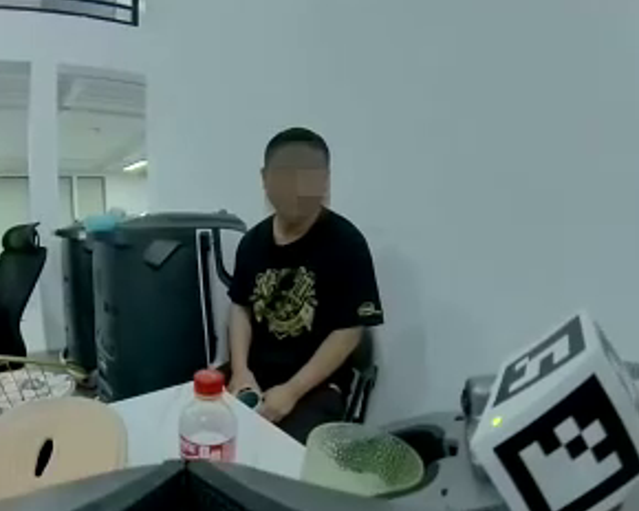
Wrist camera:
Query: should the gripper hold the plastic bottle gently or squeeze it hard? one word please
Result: gently
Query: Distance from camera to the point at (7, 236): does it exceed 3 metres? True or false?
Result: false
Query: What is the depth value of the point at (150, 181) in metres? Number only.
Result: 2.41
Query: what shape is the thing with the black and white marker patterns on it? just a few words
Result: a cube
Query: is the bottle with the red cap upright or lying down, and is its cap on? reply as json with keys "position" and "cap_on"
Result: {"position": "upright", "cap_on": true}
